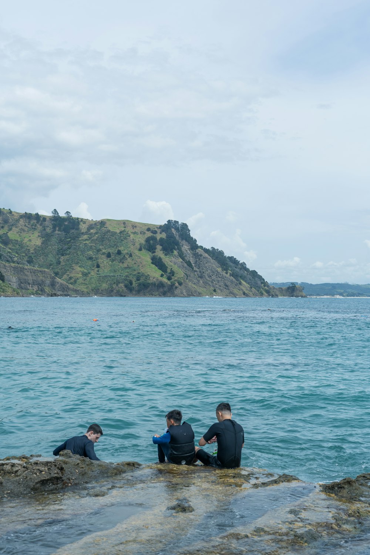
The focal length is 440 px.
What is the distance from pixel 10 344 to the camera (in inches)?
1422

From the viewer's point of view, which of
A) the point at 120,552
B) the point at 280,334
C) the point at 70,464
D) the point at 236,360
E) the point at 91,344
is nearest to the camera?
the point at 120,552

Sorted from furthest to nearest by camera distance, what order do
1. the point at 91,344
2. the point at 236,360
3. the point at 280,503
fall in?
the point at 91,344 > the point at 236,360 > the point at 280,503

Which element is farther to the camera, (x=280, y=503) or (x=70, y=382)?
(x=70, y=382)

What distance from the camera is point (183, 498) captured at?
779cm

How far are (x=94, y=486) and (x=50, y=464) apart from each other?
1167 millimetres

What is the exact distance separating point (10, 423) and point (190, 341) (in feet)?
84.4

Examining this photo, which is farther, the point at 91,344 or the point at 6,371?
the point at 91,344

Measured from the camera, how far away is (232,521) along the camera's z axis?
6.82 metres

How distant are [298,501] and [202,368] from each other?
60.7 ft

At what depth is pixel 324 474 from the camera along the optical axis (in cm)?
1100

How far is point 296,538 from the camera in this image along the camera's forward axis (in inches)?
246

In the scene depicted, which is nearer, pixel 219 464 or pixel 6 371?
pixel 219 464

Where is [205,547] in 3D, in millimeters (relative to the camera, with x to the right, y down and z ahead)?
(273, 3582, 5855)

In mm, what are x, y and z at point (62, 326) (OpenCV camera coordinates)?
(-14996, 5967, 54031)

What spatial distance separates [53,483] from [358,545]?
555 centimetres

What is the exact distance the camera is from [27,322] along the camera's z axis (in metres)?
57.3

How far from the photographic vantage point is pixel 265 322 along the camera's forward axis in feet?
221

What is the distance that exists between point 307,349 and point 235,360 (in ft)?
31.0

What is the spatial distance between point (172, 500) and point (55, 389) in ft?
45.8

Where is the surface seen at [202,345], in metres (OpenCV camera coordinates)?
(1.50, 5.78, 37.50)

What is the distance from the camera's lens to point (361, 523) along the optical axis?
6875mm

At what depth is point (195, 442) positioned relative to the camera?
45.8 feet
